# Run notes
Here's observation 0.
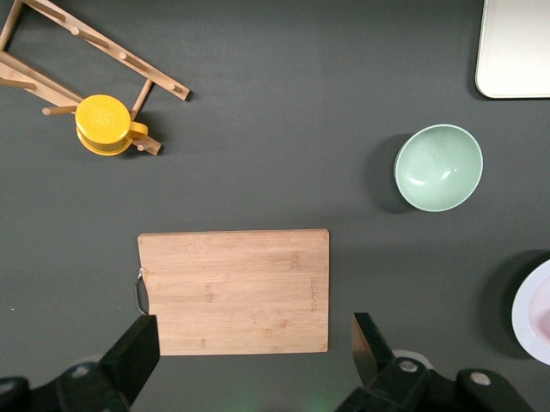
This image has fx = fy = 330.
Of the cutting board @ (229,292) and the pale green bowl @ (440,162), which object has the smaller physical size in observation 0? pale green bowl
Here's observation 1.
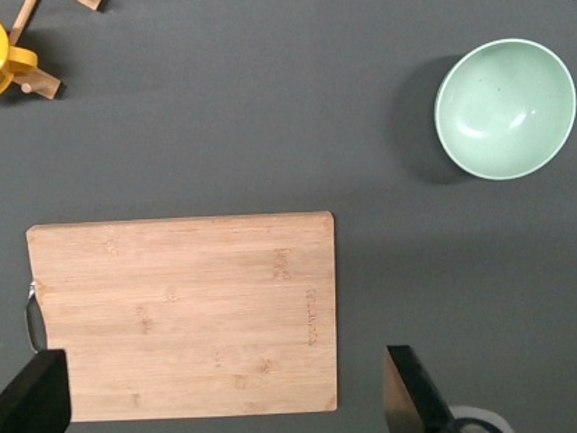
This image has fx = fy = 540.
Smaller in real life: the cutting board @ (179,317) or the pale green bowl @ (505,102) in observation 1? pale green bowl
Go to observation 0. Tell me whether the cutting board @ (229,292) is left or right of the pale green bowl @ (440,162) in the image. left
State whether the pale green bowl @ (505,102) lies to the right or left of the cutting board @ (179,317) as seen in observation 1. right
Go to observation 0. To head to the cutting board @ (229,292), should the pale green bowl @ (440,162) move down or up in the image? down
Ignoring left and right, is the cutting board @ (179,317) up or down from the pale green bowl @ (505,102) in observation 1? down
